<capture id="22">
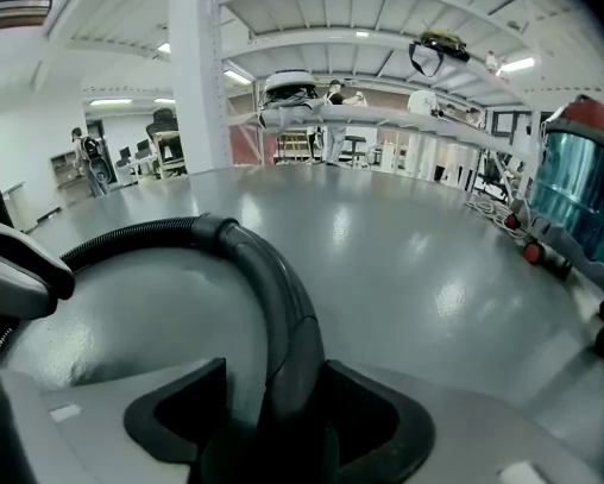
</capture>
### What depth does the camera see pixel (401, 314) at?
0.149 m.

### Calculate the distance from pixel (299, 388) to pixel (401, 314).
0.118 m.

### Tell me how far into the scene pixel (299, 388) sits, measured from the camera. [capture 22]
0.078 m.

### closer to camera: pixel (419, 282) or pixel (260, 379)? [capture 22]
Pixel (260, 379).

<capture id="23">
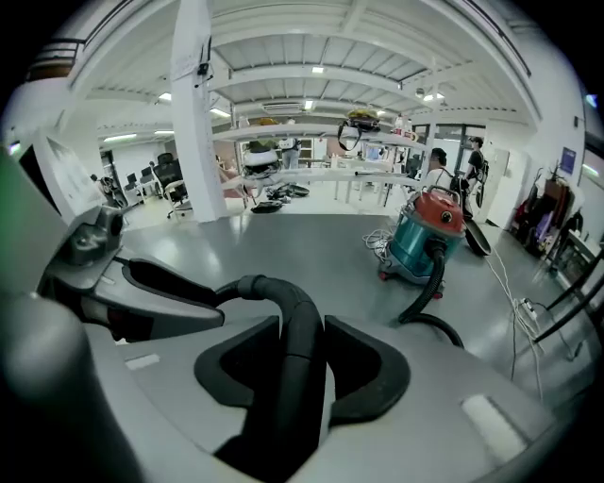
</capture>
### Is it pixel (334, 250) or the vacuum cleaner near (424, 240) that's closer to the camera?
The vacuum cleaner near (424, 240).

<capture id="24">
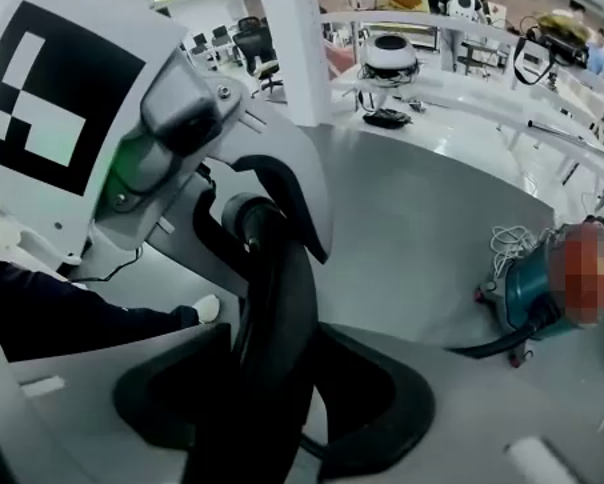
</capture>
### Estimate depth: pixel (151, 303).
0.851 m.

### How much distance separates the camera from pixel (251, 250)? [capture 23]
0.856 m.

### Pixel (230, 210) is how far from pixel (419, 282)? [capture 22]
0.359 m.

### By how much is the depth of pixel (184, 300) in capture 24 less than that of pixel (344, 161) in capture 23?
0.908 m.

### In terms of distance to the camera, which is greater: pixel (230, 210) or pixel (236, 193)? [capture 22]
Pixel (236, 193).

